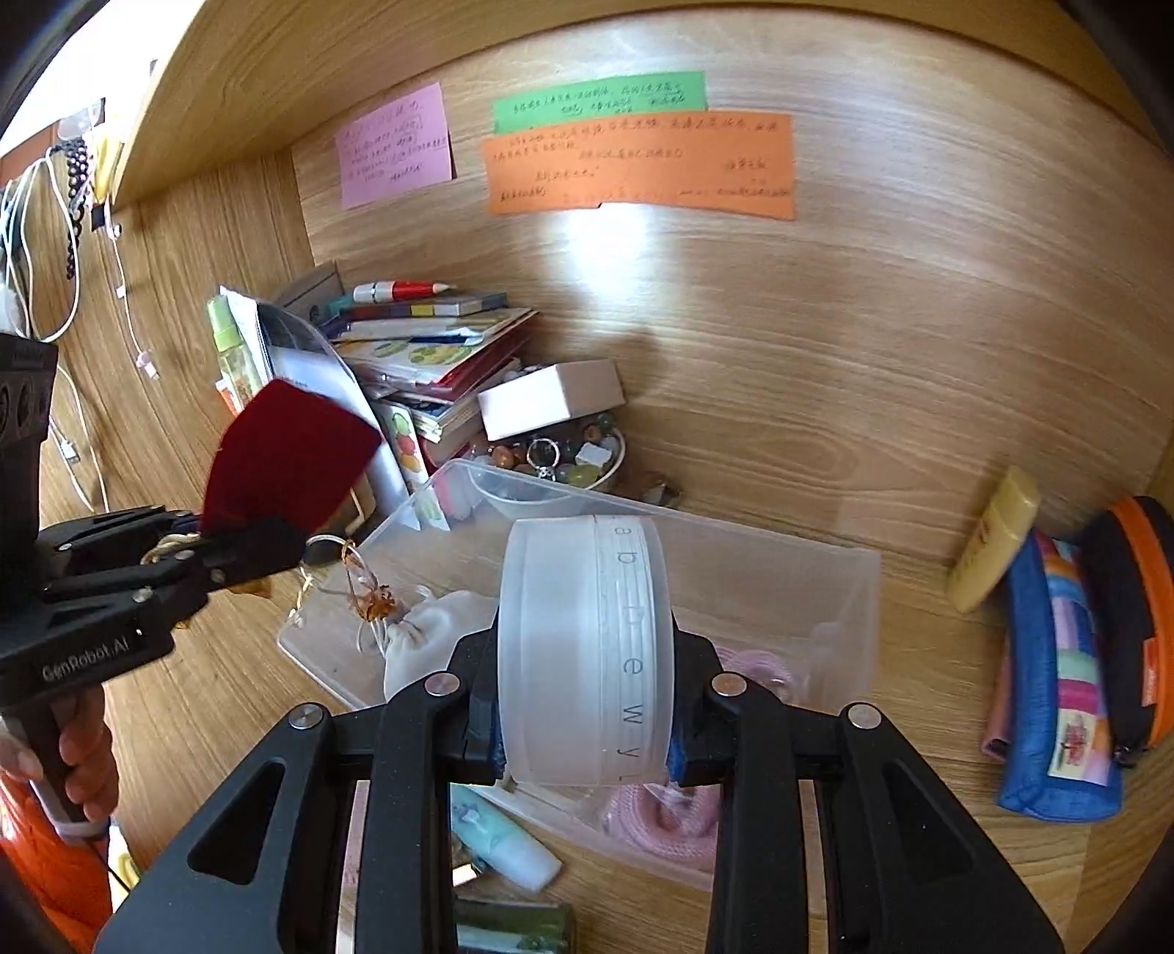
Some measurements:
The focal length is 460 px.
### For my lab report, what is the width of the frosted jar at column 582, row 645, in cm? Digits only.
3.1

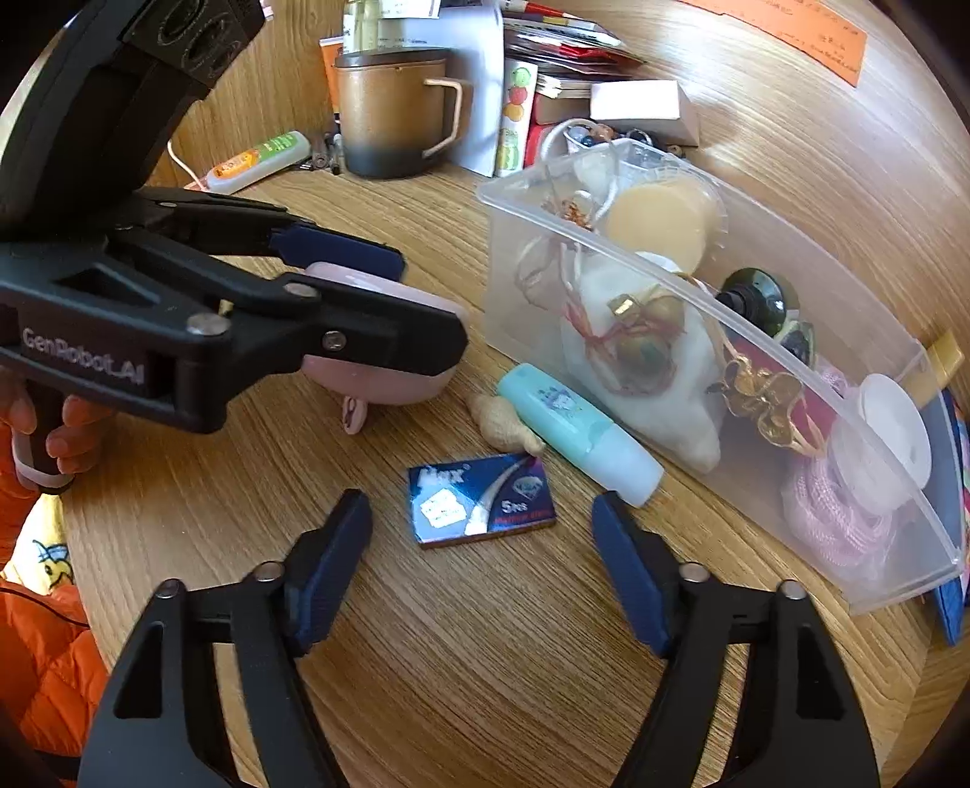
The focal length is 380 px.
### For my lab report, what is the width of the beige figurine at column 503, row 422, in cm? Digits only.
1.5

